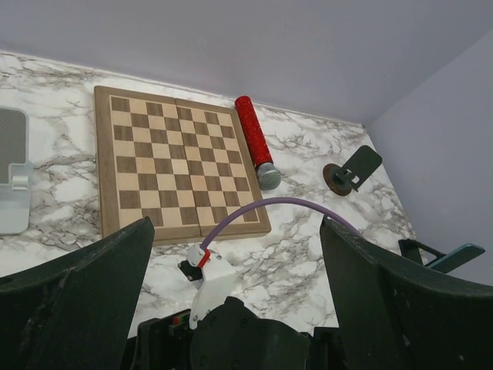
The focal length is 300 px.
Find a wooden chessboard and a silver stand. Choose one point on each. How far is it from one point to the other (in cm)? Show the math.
Wooden chessboard: at (173, 166), depth ≈ 52.0 cm
Silver stand: at (11, 181), depth ≈ 35.6 cm
Difference in the image plane ≈ 15.6 cm
Depth difference = 52.0 − 35.6 = 16.4 cm
Straight-line distance = √(difference in the image plane² + depth difference²) = √(15.6² + 16.4²) = 22.6 cm
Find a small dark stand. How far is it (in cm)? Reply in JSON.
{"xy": [352, 169], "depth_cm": 71.3}
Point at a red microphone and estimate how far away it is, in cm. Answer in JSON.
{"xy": [256, 142], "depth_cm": 64.1}
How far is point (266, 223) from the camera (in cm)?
56.3
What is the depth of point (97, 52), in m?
0.544
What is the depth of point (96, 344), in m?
0.095
